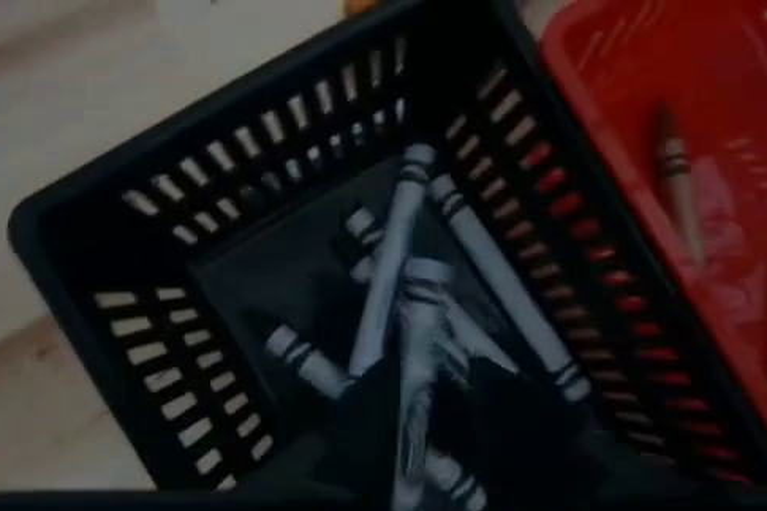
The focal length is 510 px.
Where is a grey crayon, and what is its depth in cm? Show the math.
Pixel: (494, 268)
Opposite edges: (434, 180), (582, 397)
Apparent span = sqrt((582 - 434)^2 + (397 - 180)^2) = 263 px
Physical span ≈ 7.8 cm
Depth = focal length * physical span / apparent span = 510 * 7.8 / 263 = 15.1 cm
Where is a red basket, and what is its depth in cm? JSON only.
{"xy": [761, 65], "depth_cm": 16.7}
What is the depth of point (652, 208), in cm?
10.7
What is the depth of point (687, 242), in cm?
16.0
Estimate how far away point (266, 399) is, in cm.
14.9
